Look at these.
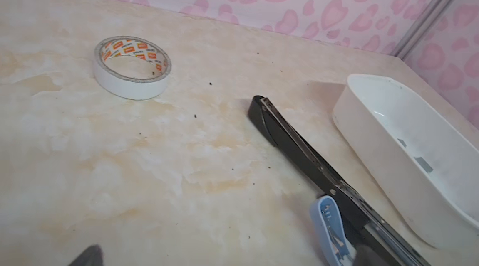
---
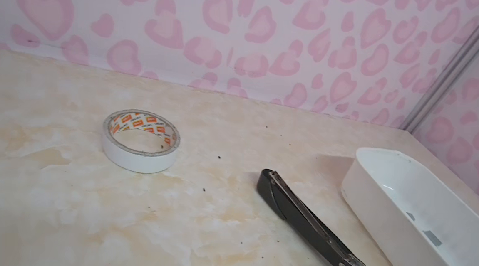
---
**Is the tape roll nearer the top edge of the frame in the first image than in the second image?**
yes

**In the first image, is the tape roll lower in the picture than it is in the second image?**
no

